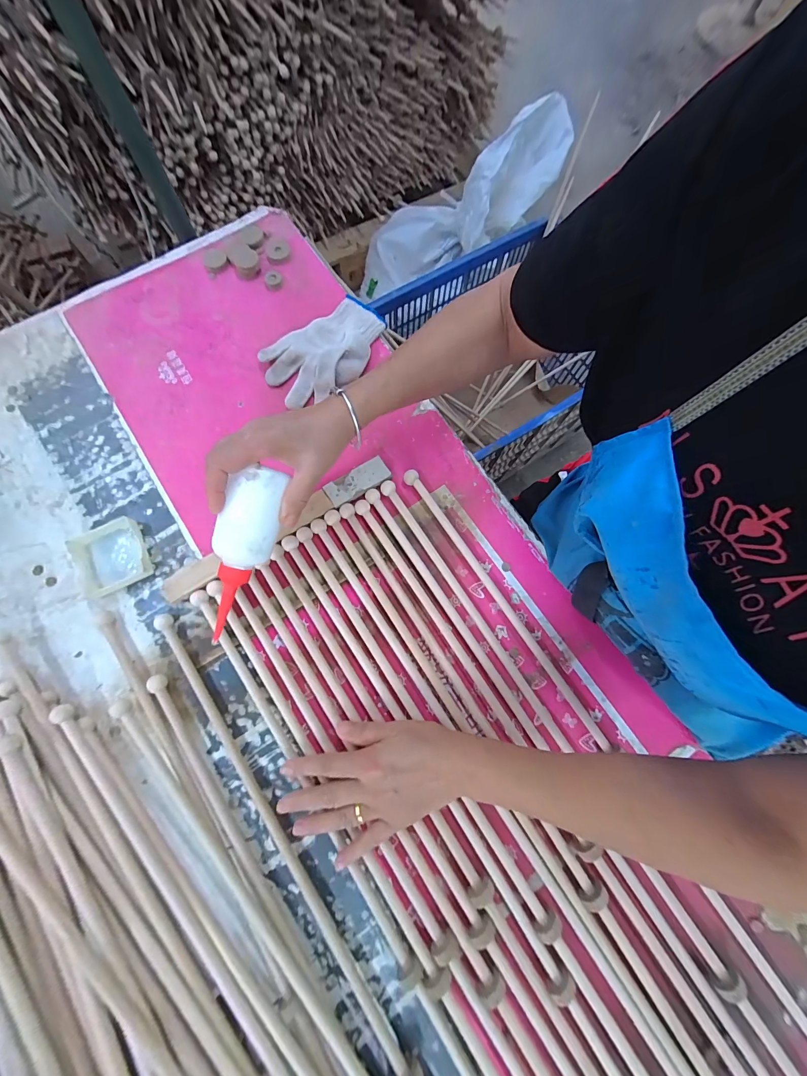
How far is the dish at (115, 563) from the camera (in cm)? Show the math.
Opposite edges: (76, 571), (145, 544)
True size ~ 8.8 cm
Apparent size = sqrt((145 - 76)**2 + (571 - 544)**2) = 74 px
Focal length ~ 350 px
Distance from the camera = focal length * true size / apparent size = 350 * 8.8 / 74 = 41.6 cm
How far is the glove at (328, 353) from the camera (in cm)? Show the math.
Opposite edges: (268, 385), (378, 317)
True size ~ 17.7 cm
Apparent size = sqrt((378 - 268)**2 + (385 - 317)**2) = 129 px
Distance from the camera = focal length * true size / apparent size = 350 * 17.7 / 129 = 48.0 cm
